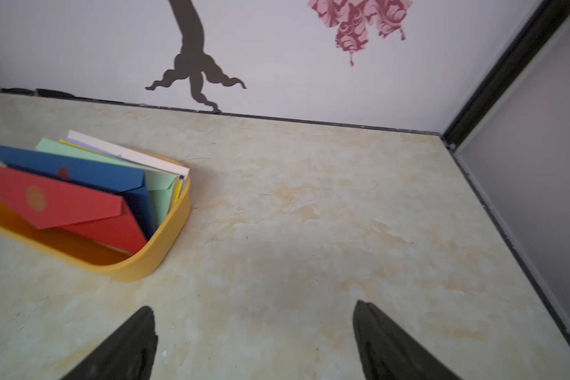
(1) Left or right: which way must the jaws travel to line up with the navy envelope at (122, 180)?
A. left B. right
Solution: A
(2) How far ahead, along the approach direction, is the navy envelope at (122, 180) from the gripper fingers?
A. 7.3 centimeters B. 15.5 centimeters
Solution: B
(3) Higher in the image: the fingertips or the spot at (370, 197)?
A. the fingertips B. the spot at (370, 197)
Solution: B
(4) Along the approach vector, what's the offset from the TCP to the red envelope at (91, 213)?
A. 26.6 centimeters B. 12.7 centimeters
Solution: B
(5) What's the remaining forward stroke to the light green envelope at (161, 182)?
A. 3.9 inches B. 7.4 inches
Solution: B
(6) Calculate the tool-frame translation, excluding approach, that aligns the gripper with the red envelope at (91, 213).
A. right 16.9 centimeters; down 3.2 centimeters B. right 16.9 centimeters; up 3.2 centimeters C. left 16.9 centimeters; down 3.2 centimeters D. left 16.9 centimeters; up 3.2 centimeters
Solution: C
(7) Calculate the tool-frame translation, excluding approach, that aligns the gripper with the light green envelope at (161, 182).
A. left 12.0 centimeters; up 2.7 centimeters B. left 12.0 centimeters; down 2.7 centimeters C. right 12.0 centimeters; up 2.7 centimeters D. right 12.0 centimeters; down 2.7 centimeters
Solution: B
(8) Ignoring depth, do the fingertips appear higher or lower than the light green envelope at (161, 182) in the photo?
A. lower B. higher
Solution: A
